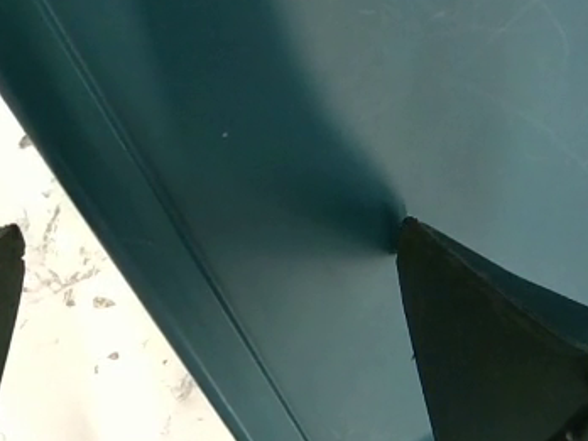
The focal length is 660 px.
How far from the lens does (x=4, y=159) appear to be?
275mm

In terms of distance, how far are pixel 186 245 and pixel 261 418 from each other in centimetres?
5.3

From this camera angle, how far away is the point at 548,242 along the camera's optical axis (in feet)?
0.567

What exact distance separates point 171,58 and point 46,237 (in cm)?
20.6

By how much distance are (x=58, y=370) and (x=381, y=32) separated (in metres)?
0.271

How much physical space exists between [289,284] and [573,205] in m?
0.074

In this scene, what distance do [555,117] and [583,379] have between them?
0.089 meters

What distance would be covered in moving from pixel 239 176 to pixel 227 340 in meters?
0.040

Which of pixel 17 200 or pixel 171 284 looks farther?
pixel 17 200

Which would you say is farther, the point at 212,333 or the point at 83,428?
the point at 83,428

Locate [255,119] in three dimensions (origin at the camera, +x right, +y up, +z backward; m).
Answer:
(-0.008, 0.020, -0.130)

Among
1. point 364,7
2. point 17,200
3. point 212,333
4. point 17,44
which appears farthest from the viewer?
point 17,200

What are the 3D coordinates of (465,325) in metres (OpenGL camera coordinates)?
(0.028, -0.017, -0.115)

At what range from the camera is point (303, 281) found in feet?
0.500

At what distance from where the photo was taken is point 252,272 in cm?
14.6

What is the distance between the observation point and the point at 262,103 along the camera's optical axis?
129 mm

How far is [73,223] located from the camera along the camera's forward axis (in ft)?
0.985

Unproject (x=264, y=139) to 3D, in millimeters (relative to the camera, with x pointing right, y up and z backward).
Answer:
(-6, 16, -132)

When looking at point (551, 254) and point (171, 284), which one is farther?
point (551, 254)

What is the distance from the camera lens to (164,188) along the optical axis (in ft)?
0.425

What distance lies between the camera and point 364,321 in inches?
6.46

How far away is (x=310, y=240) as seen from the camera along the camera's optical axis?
14.8 centimetres

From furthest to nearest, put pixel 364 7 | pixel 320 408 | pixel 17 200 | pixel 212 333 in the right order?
pixel 17 200, pixel 320 408, pixel 212 333, pixel 364 7
